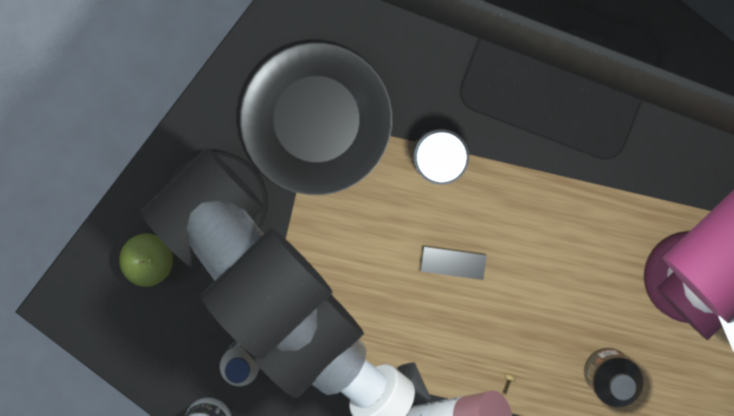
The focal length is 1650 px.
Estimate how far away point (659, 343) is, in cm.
210.6
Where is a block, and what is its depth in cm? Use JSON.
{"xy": [453, 262], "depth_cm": 206.5}
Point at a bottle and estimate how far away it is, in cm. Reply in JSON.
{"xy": [614, 377], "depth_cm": 198.7}
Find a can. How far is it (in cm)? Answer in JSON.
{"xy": [440, 156], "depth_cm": 197.2}
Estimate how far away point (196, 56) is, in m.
2.763
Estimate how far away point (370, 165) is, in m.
2.077
